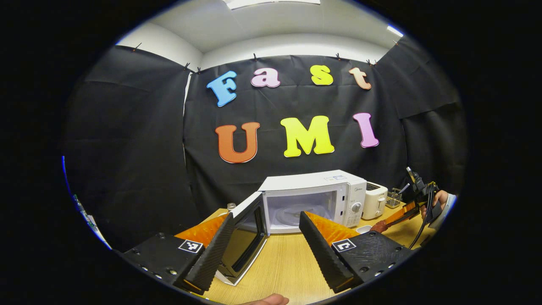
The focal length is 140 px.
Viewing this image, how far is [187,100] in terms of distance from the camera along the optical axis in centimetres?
88.4

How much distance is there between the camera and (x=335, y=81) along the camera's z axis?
83.1 cm

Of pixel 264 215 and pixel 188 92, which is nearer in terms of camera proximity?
pixel 264 215

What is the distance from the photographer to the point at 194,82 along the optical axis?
90.7 centimetres

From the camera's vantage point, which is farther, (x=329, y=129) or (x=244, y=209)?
(x=329, y=129)

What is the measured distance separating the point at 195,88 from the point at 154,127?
0.558 meters

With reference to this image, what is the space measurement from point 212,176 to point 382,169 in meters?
1.225

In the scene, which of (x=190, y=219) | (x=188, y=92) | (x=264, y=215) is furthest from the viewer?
(x=188, y=92)

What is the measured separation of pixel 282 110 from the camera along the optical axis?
88.0 centimetres

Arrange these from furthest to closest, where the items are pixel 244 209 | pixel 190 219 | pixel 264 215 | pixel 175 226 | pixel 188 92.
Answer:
pixel 188 92
pixel 190 219
pixel 175 226
pixel 264 215
pixel 244 209

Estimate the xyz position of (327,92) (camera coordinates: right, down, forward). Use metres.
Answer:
(0.430, -0.517, 0.845)

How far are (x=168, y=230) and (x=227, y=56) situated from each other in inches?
67.65

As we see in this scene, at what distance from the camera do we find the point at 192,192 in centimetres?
78.6

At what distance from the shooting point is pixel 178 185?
707mm

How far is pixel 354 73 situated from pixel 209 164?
1.379 metres

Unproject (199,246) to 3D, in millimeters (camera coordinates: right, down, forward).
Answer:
(-46, 70, 61)

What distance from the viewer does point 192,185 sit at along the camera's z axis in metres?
0.806

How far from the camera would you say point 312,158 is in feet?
2.748

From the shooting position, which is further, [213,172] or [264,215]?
[213,172]

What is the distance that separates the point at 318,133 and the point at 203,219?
1.065 meters

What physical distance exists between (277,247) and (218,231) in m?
0.416

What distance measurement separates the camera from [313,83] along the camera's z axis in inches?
33.85

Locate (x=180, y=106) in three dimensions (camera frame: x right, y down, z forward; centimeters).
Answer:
(-65.8, -40.4, 78.4)
